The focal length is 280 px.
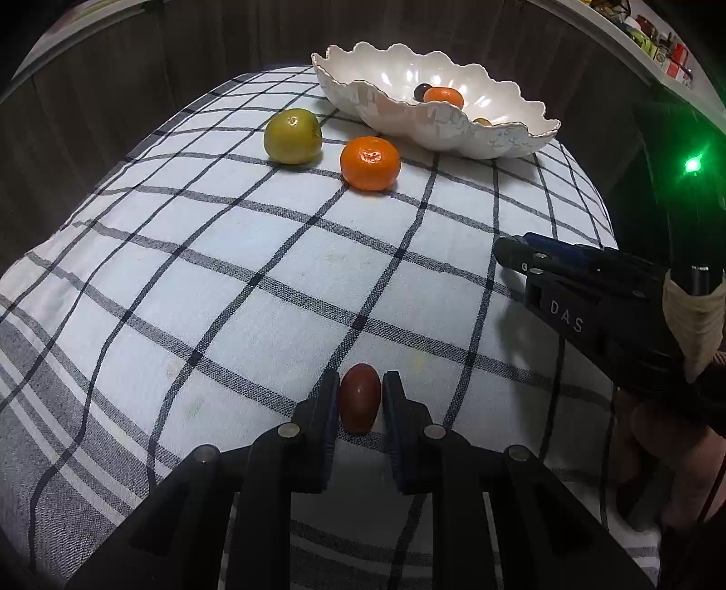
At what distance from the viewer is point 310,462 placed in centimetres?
6.9

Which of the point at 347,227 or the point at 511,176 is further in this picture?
the point at 511,176

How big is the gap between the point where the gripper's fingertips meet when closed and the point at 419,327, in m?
0.04

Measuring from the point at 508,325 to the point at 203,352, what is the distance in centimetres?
17.1

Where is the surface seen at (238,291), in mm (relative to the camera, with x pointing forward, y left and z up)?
(143, 66, 10)

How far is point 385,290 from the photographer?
0.15 metres

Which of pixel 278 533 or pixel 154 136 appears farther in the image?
pixel 154 136

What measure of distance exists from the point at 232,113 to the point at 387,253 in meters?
0.27

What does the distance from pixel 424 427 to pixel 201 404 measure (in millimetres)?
102

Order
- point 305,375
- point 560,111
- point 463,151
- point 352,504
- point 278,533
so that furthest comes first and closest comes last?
1. point 560,111
2. point 463,151
3. point 305,375
4. point 352,504
5. point 278,533

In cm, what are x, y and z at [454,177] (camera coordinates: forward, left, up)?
(21.6, -8.4, 11.6)

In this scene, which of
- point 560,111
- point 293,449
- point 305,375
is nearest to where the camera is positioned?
point 293,449

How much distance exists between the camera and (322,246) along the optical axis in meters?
0.16

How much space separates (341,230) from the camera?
0.17 meters

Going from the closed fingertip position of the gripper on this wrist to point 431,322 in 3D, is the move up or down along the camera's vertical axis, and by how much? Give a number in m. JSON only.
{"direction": "up", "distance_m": 0.028}

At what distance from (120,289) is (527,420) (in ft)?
0.85

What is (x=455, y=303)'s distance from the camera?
15.3 centimetres

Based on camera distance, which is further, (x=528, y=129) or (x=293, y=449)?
(x=528, y=129)

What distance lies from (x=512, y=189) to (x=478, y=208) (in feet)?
0.21

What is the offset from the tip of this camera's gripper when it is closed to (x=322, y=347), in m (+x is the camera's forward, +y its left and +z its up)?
(0.004, 0.018, 0.016)

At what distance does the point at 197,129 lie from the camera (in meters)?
0.23

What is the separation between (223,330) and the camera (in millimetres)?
132

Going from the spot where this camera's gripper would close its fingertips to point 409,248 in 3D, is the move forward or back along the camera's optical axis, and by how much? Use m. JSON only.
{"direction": "forward", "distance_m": 0.040}

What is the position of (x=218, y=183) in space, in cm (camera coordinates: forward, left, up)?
(18.6, 11.3, 10.0)

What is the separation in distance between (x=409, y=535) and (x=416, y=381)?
7.6 cm

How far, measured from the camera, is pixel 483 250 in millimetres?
176

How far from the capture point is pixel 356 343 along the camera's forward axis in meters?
0.14
